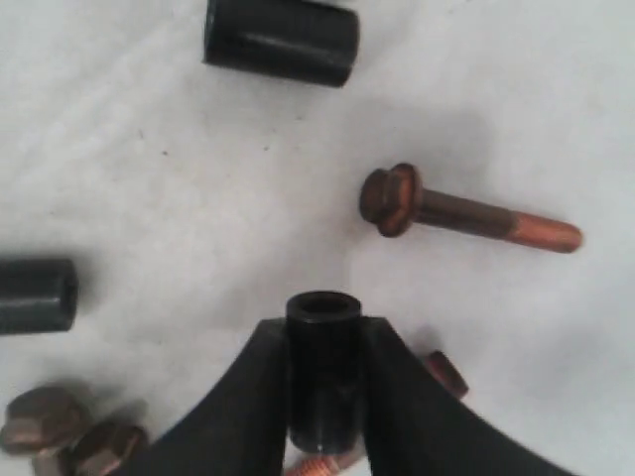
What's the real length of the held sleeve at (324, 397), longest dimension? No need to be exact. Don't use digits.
Three centimetres
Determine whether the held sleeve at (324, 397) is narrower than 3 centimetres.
Yes
